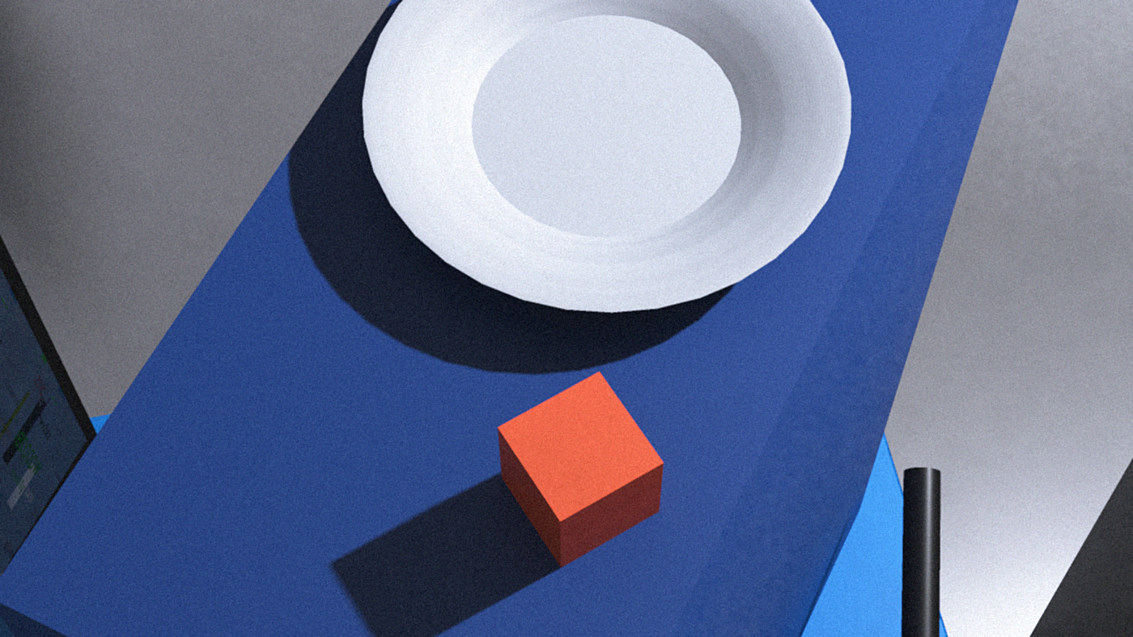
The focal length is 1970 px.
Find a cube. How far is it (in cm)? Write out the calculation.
Position in the image: (580, 469)
Endpoints: (543, 402), (619, 533)
Apparent span = sqrt((619 - 543)^2 + (533 - 402)^2) = 151 px
Real span: about 4.6 cm
Depth = focal length * real span / apparent span = 1970 * 4.6 / 151 = 60.0 cm
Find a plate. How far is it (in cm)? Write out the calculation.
Position in the image: (607, 141)
Endpoints: (370, 156), (845, 156)
Apparent span = 845 - 370 = 475 px
Real span: about 15.2 cm
Depth = focal length * real span / apparent span = 1970 * 15.2 / 475 = 63.0 cm
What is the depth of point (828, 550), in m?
1.130
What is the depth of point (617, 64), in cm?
66.4
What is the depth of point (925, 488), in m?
1.150
